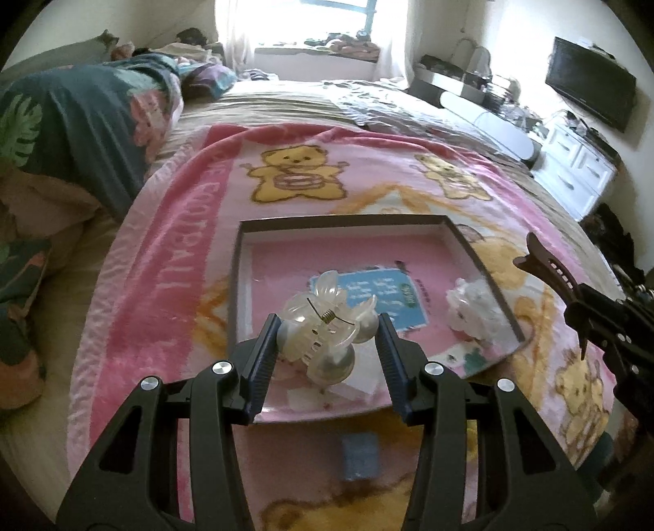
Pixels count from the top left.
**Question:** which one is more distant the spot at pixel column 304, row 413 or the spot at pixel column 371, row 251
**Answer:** The spot at pixel column 371, row 251 is the more distant one.

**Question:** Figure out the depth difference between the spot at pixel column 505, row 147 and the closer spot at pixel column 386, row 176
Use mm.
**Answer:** It's 881 mm deeper.

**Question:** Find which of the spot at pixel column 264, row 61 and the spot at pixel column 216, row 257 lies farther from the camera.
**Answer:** The spot at pixel column 264, row 61, it's more distant.

